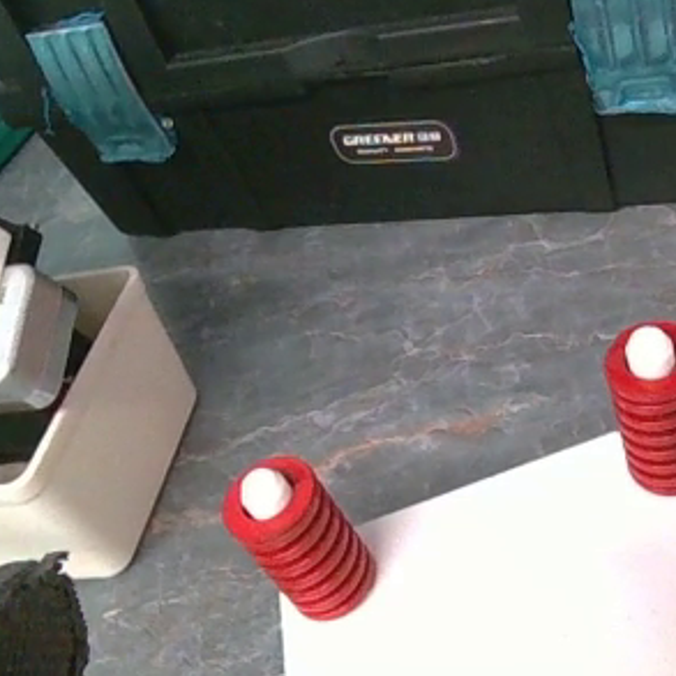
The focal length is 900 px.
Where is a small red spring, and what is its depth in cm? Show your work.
Location: (305, 545)
Endpoints: (263, 567), (340, 512)
Apparent size = sqrt((340 - 263)^2 + (567 - 512)^2) = 95 px
True size: about 2.7 cm
Distance = focal length * true size / apparent size = 900 * 2.7 / 95 = 25.6 cm
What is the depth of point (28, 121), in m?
0.44
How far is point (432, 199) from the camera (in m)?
0.43
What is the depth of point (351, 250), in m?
0.45
